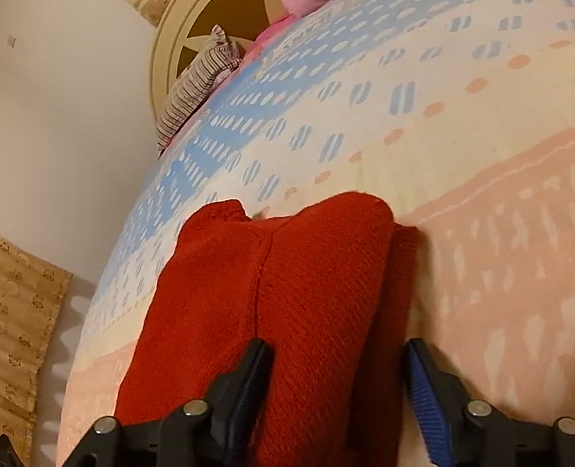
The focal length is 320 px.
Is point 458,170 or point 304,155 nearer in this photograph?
point 458,170

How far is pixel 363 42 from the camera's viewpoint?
13.41 inches

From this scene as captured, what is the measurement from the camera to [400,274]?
0.411ft

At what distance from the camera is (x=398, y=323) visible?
0.371ft

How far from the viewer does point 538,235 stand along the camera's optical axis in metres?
0.092

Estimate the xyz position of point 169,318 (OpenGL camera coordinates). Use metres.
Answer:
(-0.078, -0.053, -0.192)

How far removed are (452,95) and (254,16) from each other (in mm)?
1550

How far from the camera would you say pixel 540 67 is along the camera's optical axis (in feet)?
0.406

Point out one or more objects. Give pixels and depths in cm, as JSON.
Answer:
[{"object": "red garment", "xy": [310, 300], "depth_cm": 11.1}]

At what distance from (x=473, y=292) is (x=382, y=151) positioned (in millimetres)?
116

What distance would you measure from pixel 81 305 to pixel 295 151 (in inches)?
75.41

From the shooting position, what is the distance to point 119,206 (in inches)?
81.39

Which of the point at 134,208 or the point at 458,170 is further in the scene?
the point at 134,208

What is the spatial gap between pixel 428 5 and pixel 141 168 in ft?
7.530

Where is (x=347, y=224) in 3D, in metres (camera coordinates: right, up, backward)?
(0.024, 0.004, -0.127)

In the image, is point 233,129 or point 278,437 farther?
point 233,129

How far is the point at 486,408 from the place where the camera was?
0.063m

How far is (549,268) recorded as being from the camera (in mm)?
83
